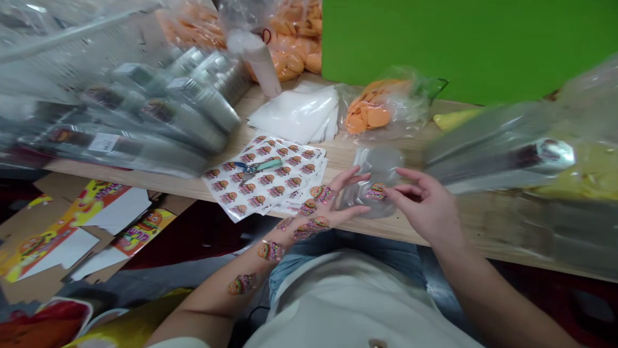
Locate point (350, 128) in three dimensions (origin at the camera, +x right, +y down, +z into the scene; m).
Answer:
(0.113, -0.162, 0.449)

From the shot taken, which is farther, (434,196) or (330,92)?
(330,92)

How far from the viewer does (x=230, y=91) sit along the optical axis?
0.49 m

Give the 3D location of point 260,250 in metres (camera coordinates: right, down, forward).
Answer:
(-0.070, 0.149, 0.251)

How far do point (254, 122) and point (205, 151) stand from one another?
6.71 inches

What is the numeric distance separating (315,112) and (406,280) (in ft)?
1.90

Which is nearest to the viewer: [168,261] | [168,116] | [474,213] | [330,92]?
[168,116]

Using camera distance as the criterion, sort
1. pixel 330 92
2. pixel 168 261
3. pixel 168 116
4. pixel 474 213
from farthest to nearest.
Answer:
1. pixel 168 261
2. pixel 330 92
3. pixel 474 213
4. pixel 168 116

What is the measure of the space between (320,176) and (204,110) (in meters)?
0.32

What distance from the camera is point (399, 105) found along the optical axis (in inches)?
14.28

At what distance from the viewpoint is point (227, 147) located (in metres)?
0.46

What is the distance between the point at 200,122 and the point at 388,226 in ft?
1.65

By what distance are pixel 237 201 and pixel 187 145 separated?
18.9 cm

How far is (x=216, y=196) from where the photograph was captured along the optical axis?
15.83 inches

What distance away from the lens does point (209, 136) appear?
412mm

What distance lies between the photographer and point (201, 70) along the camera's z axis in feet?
1.47

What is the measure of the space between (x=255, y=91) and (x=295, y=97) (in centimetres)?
14.3

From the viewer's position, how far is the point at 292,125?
0.47 m

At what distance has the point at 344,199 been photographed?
0.31 m

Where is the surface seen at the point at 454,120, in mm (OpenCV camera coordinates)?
(374, -182, 414)

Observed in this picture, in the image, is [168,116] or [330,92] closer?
[168,116]

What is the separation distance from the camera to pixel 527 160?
210 millimetres
